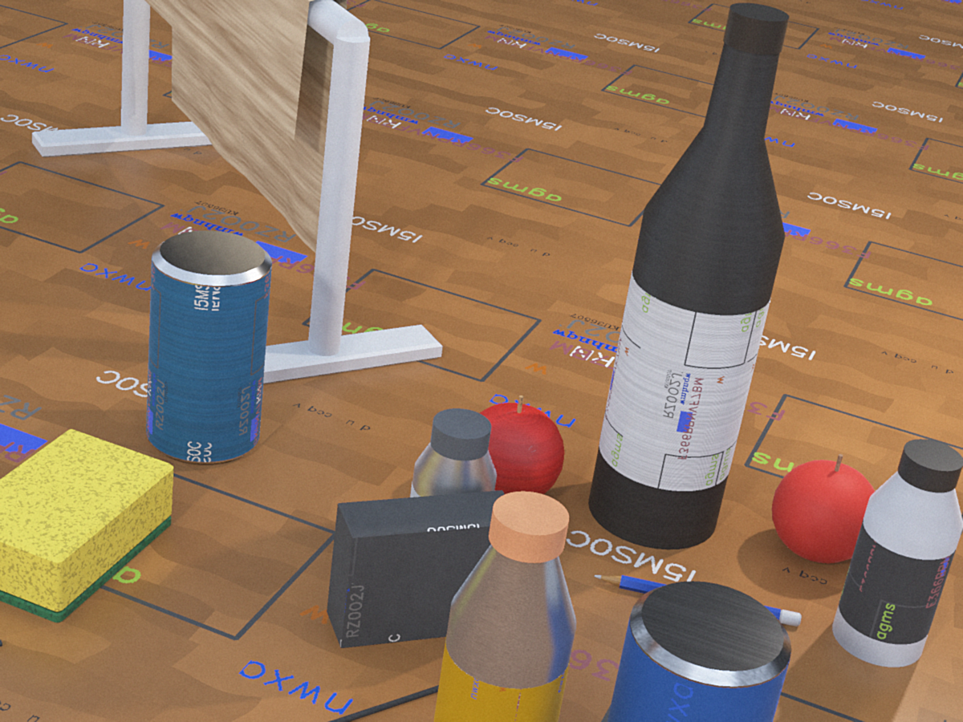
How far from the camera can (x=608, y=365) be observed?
42.99 inches

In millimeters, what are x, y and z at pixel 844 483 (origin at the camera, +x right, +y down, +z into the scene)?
(202, 68, 888)

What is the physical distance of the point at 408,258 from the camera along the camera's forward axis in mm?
1202

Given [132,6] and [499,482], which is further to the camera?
[132,6]

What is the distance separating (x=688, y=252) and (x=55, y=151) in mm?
653

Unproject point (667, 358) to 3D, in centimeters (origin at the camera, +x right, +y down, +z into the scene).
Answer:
(9.9, -0.2, 85.0)

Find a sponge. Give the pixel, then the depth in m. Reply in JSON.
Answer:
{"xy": [77, 521], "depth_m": 0.791}

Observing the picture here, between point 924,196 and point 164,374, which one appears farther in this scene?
point 924,196

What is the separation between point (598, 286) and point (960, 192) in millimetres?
466

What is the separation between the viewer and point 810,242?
133.0 cm

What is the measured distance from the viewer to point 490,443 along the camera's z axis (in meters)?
0.90

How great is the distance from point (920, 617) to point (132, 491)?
0.41 metres

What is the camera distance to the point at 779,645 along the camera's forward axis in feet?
2.09

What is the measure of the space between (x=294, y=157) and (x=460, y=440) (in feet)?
1.14

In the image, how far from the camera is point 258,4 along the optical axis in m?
1.02

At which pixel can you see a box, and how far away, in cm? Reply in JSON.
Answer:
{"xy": [404, 564], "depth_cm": 77.7}

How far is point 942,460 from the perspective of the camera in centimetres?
79.8

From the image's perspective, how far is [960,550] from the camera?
3.094 feet

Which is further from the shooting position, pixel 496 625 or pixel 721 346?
pixel 721 346
